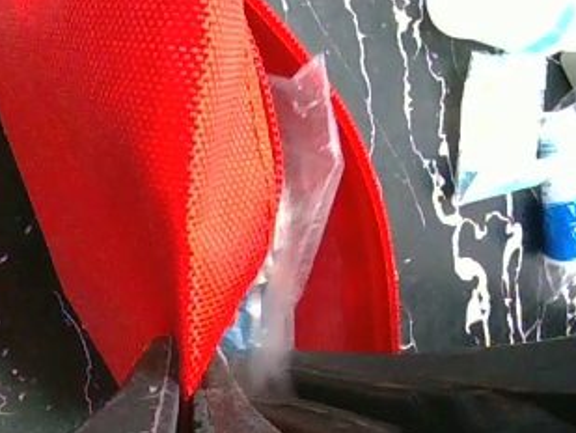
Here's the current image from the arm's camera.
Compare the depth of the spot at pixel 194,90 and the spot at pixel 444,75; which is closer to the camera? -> the spot at pixel 194,90
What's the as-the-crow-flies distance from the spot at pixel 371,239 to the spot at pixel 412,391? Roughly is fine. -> 4 centimeters
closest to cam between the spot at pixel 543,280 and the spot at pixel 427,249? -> the spot at pixel 427,249
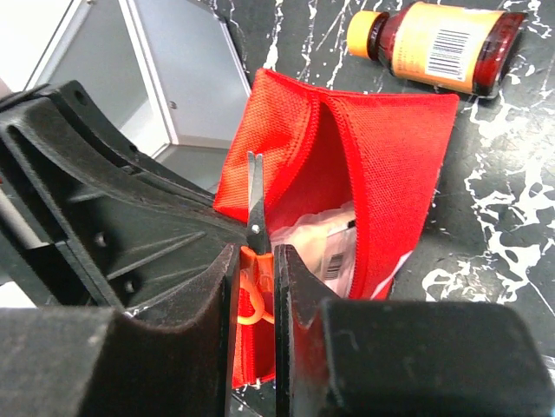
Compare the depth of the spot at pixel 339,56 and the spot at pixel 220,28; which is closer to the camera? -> the spot at pixel 339,56
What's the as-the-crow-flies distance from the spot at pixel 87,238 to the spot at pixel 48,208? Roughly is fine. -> 2 centimeters
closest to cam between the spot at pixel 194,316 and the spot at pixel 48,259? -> the spot at pixel 194,316
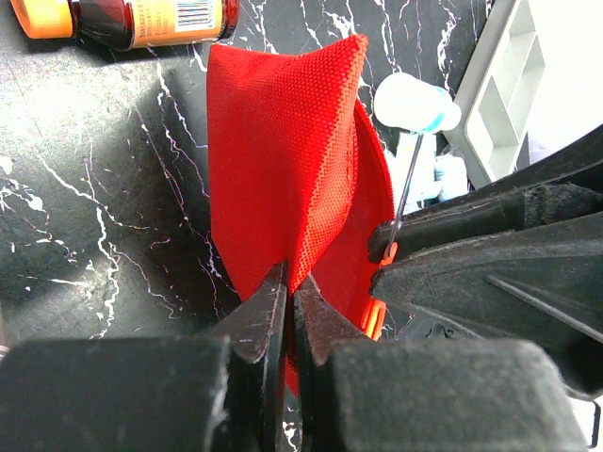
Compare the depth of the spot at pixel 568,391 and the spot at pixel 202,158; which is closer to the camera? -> the spot at pixel 568,391
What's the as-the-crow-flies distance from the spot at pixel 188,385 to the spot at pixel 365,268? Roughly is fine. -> 13 centimeters
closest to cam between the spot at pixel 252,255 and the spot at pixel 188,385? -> the spot at pixel 188,385
